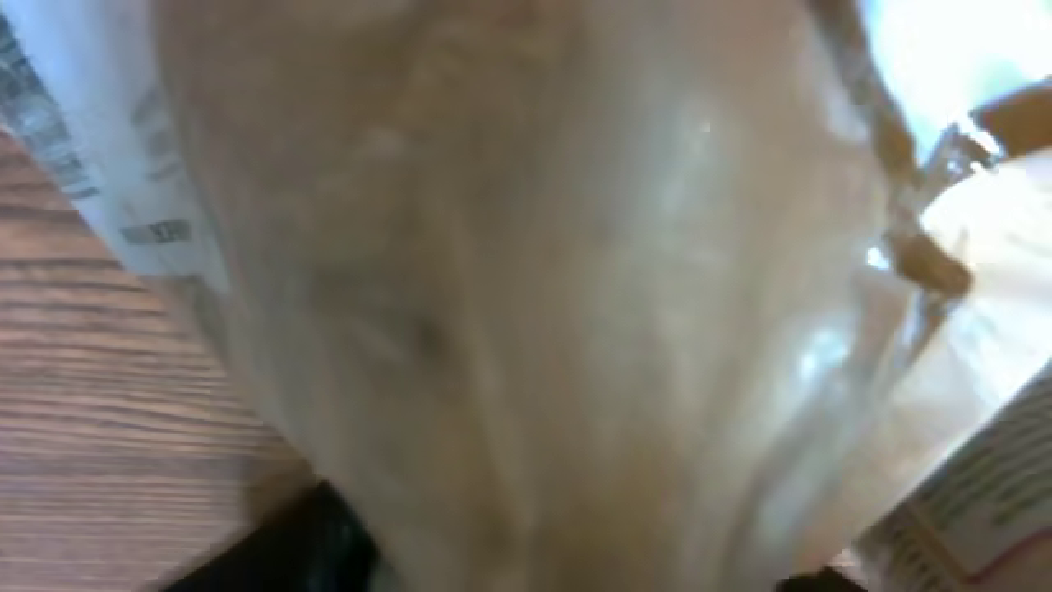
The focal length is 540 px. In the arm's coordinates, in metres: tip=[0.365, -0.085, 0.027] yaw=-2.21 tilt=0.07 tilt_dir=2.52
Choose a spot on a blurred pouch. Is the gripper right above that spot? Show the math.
Blurred pouch: pixel (526, 296)
Spot straight below the gripper: (524, 396)
Gap right in the picture ≈ 0.001 m
Gap up in the picture ≈ 0.019 m
Picture right, in the arm's axes = (cos(yaw), sin(yaw)) = (cos(-2.21), sin(-2.21)) = (-0.597, -0.803)
Picture up, in the arm's axes = (-sin(yaw), cos(yaw)) = (0.803, -0.597)
Move = gap right · picture right + gap up · picture up = 0.001 · (-0.597, -0.803) + 0.019 · (0.803, -0.597) = (0.015, -0.012) m
Target = tip + move = (0.365, -0.085) + (0.015, -0.012) = (0.380, -0.097) m
Length of the move = √(0.015² + (-0.012)²) = 0.019 m
Lined up (within 0.02 m)? 0.019 < 0.02, so yes
